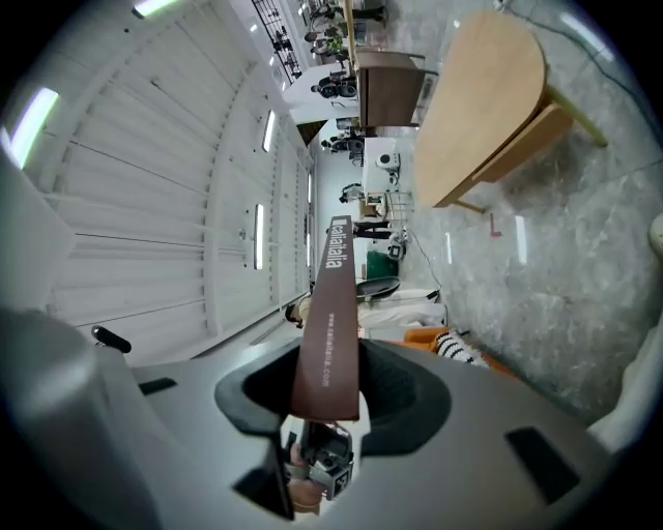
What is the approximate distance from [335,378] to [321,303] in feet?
0.159

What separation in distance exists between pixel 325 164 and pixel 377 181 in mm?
2712

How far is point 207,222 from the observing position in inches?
66.70

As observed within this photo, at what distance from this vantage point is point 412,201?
6.524 feet

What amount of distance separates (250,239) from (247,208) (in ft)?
1.899

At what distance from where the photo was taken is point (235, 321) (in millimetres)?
2142

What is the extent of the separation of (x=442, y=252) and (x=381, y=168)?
1.956m

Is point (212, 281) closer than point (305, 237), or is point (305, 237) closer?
point (212, 281)

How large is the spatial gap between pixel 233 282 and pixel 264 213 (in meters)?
1.682

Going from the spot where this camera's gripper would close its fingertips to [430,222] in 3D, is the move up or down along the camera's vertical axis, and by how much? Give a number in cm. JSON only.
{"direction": "up", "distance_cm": 48.6}

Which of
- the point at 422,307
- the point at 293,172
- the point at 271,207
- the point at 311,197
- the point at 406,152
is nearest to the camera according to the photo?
the point at 422,307

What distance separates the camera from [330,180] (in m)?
4.791

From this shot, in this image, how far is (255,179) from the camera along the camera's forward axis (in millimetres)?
2758

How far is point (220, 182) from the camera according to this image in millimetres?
1714

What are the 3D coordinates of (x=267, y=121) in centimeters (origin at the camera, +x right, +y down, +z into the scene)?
(-134.4, -284.5, 240.4)

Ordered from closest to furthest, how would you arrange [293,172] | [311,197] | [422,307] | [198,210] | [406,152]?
1. [422,307]
2. [198,210]
3. [406,152]
4. [293,172]
5. [311,197]

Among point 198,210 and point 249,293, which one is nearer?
point 198,210

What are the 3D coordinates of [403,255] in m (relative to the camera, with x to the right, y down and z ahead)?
(1.176, -0.097, 2.496)

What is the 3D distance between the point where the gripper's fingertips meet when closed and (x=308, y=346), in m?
0.025

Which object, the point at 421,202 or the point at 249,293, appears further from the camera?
the point at 249,293

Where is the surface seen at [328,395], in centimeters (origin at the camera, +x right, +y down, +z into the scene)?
(-0.2, 6.5, 6.1)

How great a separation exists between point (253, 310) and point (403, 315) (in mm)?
2558

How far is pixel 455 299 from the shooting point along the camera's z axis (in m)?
1.109

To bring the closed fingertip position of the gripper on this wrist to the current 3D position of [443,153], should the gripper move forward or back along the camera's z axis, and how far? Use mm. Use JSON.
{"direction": "forward", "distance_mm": 424}

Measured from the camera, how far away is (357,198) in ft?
15.198

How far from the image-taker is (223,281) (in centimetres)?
198.5

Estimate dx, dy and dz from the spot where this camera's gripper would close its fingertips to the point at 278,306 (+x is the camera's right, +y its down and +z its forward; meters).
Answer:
(-1.227, 0.972, 3.171)
